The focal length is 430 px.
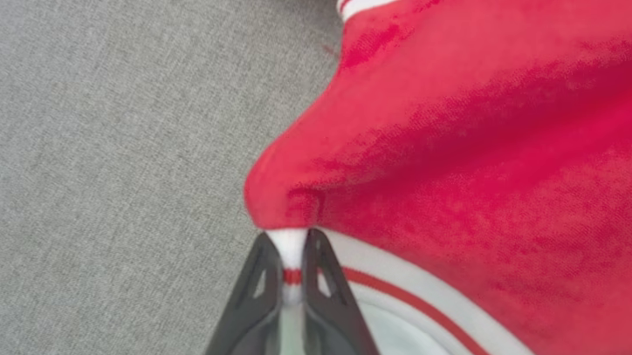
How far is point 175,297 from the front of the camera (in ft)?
0.550

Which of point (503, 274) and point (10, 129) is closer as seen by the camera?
point (503, 274)

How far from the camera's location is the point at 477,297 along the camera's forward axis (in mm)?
134

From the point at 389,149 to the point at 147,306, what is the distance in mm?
121

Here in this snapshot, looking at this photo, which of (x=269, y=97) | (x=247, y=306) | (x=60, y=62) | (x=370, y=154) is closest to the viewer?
(x=247, y=306)

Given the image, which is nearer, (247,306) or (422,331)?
(247,306)

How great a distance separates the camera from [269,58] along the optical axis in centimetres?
17.6

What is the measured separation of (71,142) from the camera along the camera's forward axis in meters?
0.188

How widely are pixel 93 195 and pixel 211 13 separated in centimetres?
9.5

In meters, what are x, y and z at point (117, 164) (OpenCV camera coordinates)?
(-0.087, -0.006, 0.182)

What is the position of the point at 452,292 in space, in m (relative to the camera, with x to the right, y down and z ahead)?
(0.043, 0.037, 0.136)

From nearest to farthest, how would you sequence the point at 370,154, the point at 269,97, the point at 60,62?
1. the point at 370,154
2. the point at 269,97
3. the point at 60,62

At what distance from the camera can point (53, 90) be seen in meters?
0.196

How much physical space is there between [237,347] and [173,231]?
11.3 cm

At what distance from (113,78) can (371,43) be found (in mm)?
123

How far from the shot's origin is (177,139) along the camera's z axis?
0.584 ft

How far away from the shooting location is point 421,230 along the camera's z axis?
0.134m

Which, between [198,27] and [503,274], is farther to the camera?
[198,27]

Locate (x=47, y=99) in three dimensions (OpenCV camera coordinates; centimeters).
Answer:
(-12.9, -3.8, 19.6)

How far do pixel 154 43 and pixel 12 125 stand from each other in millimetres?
86

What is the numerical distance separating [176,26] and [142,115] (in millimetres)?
42

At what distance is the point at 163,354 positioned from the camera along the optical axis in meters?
0.165

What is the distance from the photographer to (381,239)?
14.0cm
